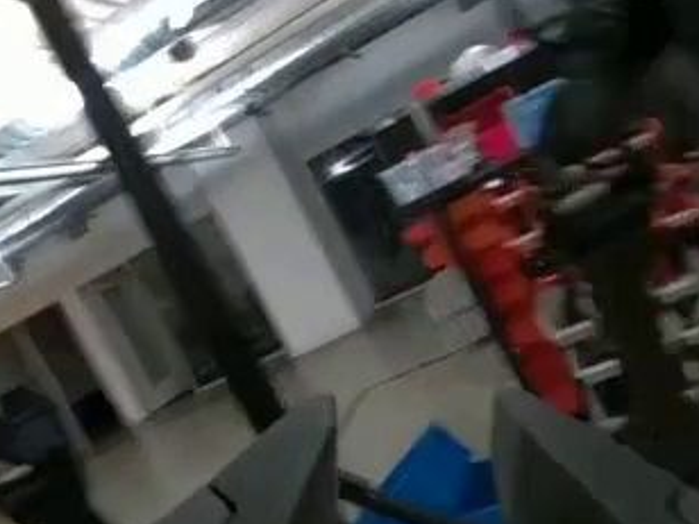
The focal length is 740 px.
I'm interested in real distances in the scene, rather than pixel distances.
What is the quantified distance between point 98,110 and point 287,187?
4815 millimetres

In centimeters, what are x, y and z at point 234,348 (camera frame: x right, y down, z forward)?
(-12.3, 9.3, 77.6)

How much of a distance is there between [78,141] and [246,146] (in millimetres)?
1249

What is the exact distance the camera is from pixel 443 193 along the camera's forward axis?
2734mm

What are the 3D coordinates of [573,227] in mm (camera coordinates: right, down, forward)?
(173, -26, 567)

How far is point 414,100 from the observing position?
4576 mm

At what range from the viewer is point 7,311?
5274mm

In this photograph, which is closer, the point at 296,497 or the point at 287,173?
the point at 296,497

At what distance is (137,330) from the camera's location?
17.985 feet

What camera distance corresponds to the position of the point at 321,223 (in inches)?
217.77

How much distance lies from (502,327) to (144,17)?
2.67 metres

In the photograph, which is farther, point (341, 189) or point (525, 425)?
point (341, 189)

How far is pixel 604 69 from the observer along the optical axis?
36.2 centimetres

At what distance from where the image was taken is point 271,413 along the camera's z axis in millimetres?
781

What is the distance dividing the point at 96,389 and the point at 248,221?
5.547ft

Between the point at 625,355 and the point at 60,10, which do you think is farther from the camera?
the point at 60,10

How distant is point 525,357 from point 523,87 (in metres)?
2.24

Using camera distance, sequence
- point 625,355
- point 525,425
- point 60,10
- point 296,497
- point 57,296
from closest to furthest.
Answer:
point 296,497 < point 525,425 < point 625,355 < point 60,10 < point 57,296

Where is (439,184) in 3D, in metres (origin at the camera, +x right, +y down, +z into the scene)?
(0.352, -0.301, 2.897)

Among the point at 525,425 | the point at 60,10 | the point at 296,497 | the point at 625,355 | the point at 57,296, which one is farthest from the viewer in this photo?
the point at 57,296

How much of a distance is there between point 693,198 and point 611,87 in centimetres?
197.3

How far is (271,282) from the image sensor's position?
5.66m

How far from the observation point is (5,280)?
5309 millimetres
